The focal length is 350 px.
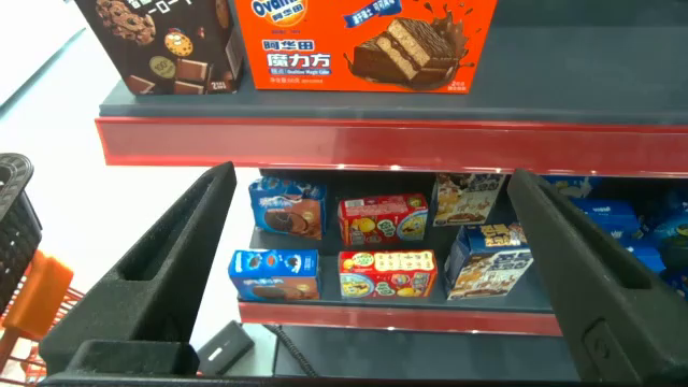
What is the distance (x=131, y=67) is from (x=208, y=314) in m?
1.01

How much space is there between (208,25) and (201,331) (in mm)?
1055

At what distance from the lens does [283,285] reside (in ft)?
1.84

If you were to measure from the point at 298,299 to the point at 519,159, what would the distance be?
437 mm

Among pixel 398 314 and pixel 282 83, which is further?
pixel 398 314

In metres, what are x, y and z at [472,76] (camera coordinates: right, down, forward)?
(0.096, -0.091, 0.268)

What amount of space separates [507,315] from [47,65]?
2.59 metres

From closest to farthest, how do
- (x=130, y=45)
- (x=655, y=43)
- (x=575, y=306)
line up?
(x=575, y=306) < (x=130, y=45) < (x=655, y=43)

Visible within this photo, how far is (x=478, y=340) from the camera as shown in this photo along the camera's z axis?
37.59 inches

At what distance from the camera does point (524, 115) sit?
0.27 m

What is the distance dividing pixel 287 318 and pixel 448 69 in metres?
0.50

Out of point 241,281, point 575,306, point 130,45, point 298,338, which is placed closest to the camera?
point 575,306

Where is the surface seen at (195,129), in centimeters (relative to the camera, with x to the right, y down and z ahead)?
(-11.9, -5.3, 27.7)

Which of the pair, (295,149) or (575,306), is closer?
(575,306)

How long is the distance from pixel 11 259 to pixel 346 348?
2.645 feet

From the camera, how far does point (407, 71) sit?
0.27 m

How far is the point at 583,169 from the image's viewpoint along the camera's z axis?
10.84 inches

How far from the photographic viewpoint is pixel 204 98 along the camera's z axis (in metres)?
0.28

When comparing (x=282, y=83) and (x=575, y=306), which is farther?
(x=282, y=83)

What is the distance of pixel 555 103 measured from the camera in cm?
27.1

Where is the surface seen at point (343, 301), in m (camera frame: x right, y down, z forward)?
(-0.004, 0.176, 0.596)

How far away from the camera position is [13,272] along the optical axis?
1.051ft

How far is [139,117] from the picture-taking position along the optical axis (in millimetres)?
276
